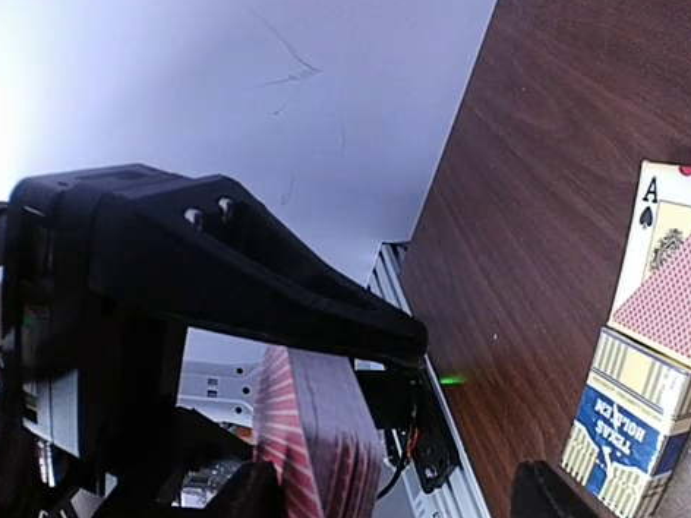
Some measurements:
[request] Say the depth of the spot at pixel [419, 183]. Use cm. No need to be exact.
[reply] 60 cm
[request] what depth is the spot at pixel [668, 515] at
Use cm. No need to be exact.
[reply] 20 cm
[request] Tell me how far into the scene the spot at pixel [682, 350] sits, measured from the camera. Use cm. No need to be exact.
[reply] 19 cm
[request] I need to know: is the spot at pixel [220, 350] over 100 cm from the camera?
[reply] nope
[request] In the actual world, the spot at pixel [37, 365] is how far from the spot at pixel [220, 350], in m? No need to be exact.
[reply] 0.53 m
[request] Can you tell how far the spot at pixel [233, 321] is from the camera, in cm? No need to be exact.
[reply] 10 cm
